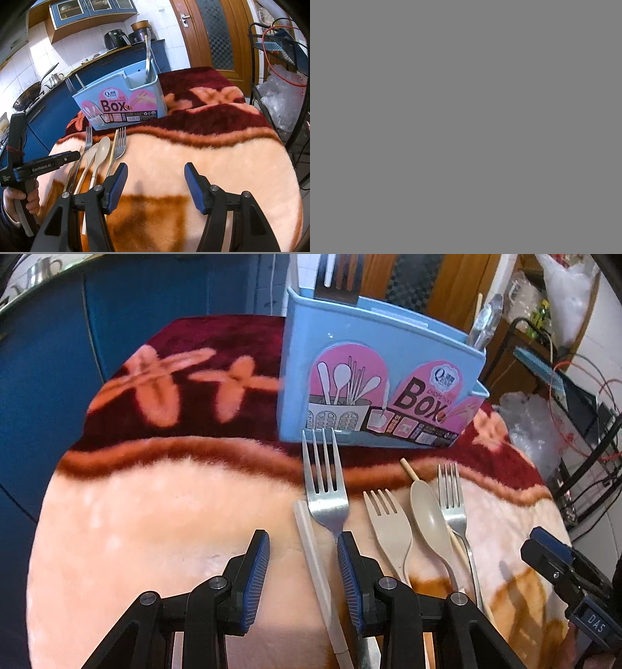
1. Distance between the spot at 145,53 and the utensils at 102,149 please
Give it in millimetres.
1216
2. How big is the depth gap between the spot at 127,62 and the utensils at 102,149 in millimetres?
709
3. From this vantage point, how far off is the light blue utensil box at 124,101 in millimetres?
205
